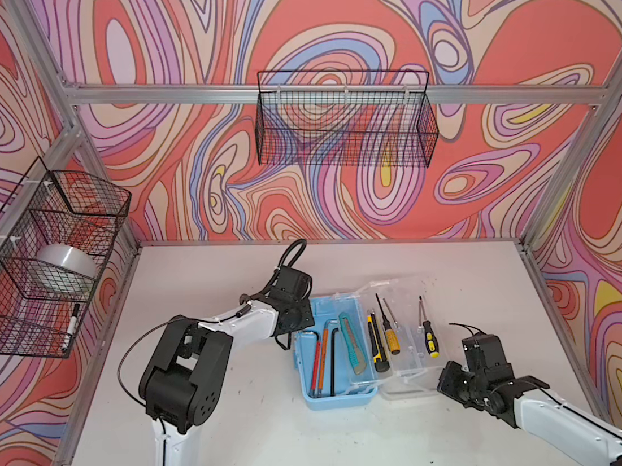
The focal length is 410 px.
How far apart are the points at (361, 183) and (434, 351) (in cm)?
51.8
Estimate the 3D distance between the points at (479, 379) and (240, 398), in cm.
50.3
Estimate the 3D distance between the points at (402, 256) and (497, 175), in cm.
33.6
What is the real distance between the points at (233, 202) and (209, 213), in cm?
8.4
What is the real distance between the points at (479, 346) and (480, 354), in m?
0.013
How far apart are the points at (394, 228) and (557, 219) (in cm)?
44.8
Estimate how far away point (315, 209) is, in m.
1.202
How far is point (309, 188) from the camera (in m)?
1.147
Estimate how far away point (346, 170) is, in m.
1.114
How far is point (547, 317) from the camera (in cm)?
107.3
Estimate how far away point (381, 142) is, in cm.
104.9
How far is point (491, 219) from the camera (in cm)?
124.4
